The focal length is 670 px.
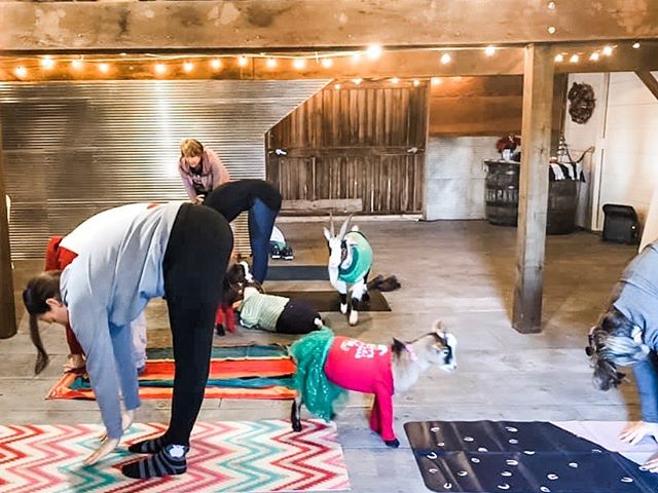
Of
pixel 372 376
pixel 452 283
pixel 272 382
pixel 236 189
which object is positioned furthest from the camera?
pixel 452 283

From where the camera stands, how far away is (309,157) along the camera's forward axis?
9672 mm

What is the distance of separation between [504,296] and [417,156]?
4694 millimetres

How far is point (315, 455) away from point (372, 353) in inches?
19.4

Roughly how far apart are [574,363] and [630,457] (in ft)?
3.79

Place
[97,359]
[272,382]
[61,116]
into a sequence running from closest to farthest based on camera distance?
[97,359], [272,382], [61,116]

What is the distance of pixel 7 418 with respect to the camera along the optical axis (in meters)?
3.16

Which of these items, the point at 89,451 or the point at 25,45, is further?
the point at 25,45

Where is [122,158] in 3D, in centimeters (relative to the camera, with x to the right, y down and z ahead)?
(-221, -94, 715)

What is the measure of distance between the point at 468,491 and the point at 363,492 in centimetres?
40

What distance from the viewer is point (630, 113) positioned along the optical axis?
7766mm

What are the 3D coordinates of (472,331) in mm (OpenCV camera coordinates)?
(963, 569, 4477)

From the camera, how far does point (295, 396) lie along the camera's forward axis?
3.15 meters

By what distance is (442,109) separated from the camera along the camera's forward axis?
375 inches

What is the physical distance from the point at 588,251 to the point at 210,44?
4.98 meters

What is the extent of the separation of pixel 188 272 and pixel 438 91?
766cm

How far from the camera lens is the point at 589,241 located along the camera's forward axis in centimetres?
788

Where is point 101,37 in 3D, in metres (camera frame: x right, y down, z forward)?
(-1.38, -1.27, 4.05)

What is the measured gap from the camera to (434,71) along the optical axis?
22.9 ft

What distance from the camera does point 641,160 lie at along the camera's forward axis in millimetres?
7539

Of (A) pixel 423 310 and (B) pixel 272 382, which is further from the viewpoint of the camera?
(A) pixel 423 310

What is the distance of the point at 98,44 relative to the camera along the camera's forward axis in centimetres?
406

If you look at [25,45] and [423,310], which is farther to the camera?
[423,310]
